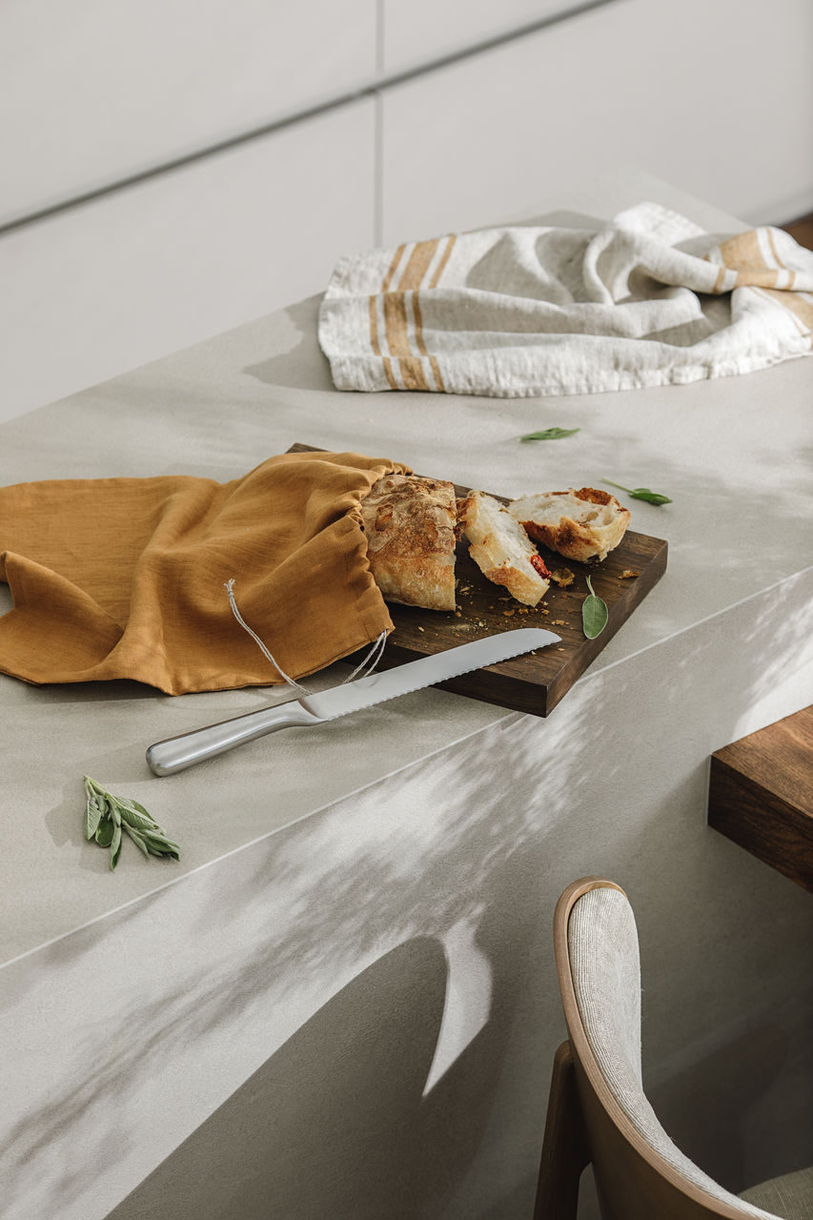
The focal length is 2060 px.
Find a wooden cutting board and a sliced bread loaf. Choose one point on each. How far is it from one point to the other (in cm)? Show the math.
Wooden cutting board: at (508, 613), depth ≈ 160.6 cm
Sliced bread loaf: at (573, 521), depth ≈ 163.7 cm
Difference across the image ≈ 9.0 cm
Depth difference = 163.7 - 160.6 = 3.1 cm
Total distance = √(difference across the image² + depth difference²) = √(9.0² + 3.1²) = 9.5 cm
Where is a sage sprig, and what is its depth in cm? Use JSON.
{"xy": [121, 822], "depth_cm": 146.8}
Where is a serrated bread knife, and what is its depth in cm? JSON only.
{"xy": [340, 697], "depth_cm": 154.6}
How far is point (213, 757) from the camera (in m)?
1.527
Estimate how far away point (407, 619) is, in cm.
160.7
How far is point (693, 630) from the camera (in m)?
1.667
